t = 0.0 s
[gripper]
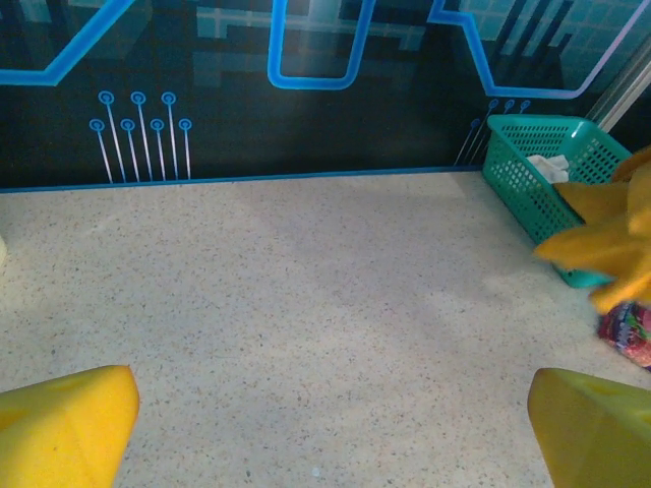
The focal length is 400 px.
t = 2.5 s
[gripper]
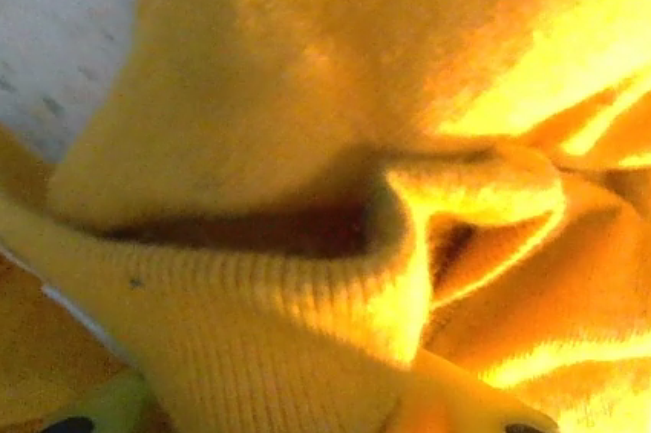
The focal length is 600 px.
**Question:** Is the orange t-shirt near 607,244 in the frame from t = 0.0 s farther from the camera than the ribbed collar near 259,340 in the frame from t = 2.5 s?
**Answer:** Yes

